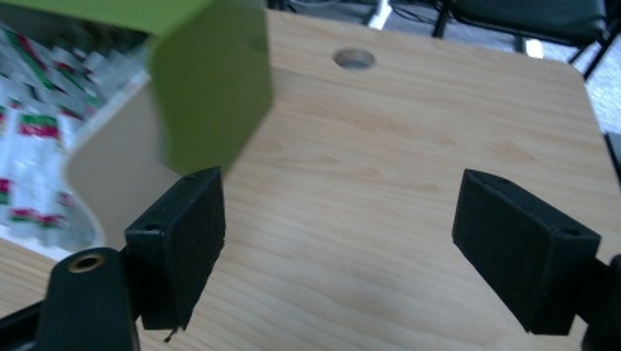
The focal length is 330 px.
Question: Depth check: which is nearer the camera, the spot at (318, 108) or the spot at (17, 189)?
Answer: The spot at (17, 189)

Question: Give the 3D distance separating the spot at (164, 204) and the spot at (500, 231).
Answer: 8.2 cm

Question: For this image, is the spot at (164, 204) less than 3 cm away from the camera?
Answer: No

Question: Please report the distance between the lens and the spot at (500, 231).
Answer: 8.1 cm

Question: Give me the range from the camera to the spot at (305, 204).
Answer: 24.9 cm

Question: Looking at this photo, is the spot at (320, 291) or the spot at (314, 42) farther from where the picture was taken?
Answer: The spot at (314, 42)

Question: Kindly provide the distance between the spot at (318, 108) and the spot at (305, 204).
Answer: 11.5 cm

